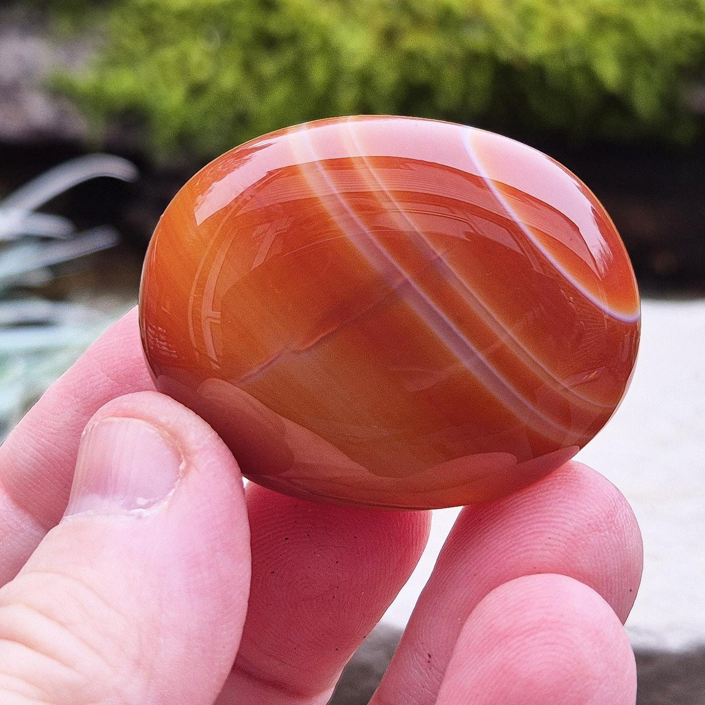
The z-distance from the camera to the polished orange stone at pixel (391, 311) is 15 centimeters.
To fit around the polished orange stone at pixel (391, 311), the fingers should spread 5 centimeters.
